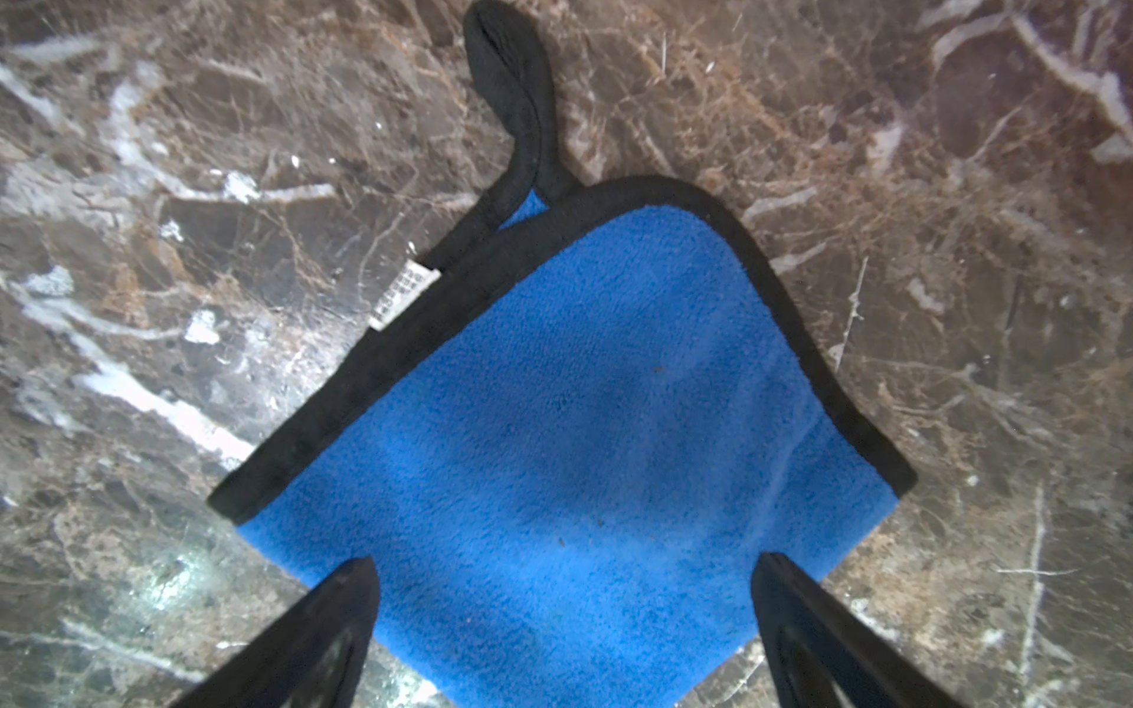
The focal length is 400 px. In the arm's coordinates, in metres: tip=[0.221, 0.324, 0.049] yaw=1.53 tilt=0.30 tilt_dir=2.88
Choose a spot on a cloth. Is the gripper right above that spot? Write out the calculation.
Cloth: at (583, 429)
Going straight down, the gripper lands at: (561, 517)
Error right in the image: about 0.006 m
Error up in the image: about 0.024 m
Image right, in the arm's axes = (cos(yaw), sin(yaw)) = (cos(1.53), sin(1.53)) = (0.041, 0.999)
Image up, in the arm's axes = (-sin(yaw), cos(yaw)) = (-0.999, 0.041)
Move = error right * image right + error up * image up = 0.006 * (0.041, 0.999) + 0.024 * (-0.999, 0.041) = (-0.024, 0.007) m
Target = tip + move = (0.221, 0.324) + (-0.024, 0.007) = (0.197, 0.331) m
Distance to move = sqrt((-0.024)^2 + 0.007^2) = 0.025 m
Lined up (within 0.02 m)? 0.025 >= 0.02, so no
